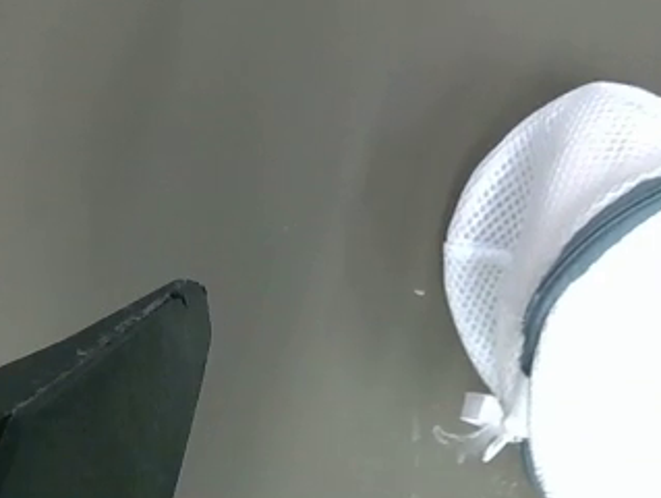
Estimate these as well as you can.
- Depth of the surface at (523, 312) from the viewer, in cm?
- around 28.5 cm
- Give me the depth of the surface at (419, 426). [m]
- around 0.380 m
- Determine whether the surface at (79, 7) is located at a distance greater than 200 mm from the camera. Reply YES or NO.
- YES
